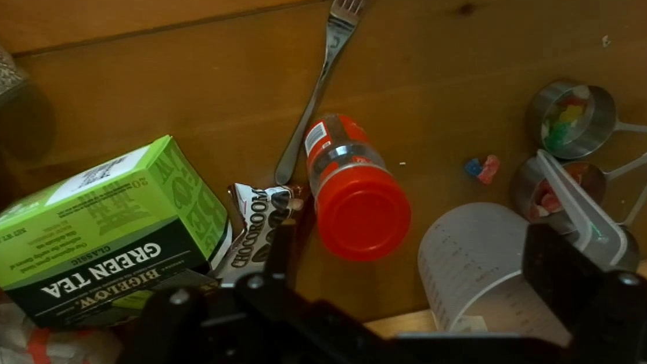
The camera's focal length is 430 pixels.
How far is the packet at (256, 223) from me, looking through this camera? 346 mm
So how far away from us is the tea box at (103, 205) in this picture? 288 mm
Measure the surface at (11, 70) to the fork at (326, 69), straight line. 220 mm
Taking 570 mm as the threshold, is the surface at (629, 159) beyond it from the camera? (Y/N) N
